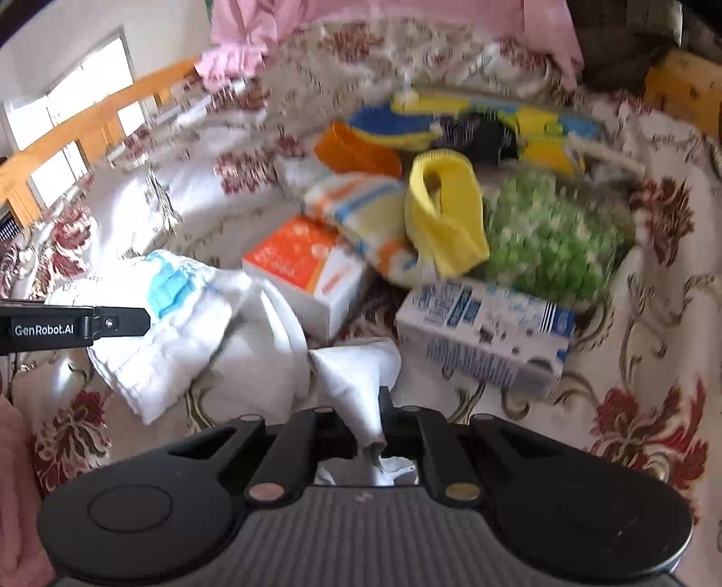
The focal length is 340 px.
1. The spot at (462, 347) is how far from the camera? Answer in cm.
~20.1 cm
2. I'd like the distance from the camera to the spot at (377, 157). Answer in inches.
~13.2 in
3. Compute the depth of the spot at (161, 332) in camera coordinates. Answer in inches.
~7.5 in
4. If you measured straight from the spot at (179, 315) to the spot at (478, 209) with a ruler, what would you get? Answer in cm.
~21.2 cm
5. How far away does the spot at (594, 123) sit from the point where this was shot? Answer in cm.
~38.1 cm
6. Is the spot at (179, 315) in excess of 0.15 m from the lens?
yes
